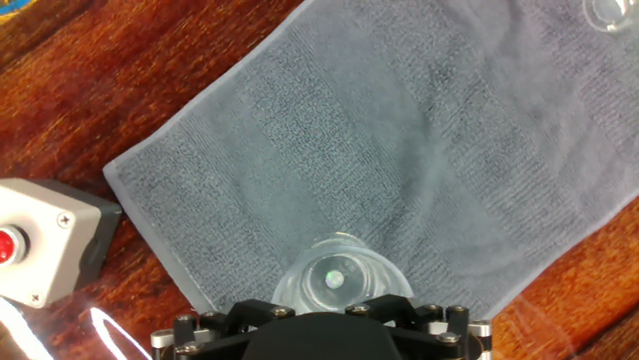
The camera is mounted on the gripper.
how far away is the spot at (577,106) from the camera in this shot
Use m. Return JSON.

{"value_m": 0.405}

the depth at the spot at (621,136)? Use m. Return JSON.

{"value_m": 0.408}

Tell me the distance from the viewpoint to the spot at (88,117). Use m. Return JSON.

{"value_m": 0.403}

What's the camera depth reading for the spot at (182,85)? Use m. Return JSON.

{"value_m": 0.402}

